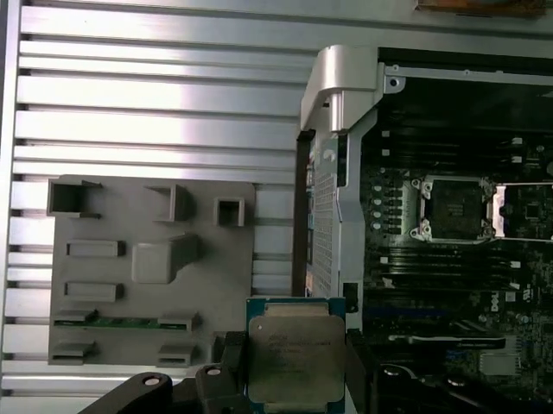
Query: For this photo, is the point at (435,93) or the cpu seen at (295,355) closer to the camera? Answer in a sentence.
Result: Looking at the point at (435,93) and the cpu seen at (295,355), the camera sits closer to the cpu seen at (295,355).
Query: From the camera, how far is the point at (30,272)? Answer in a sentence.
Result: Measured from the camera, the point at (30,272) is 0.379 meters away.
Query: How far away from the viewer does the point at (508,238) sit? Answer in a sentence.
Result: The camera sees the point at (508,238) at a depth of 0.380 meters.
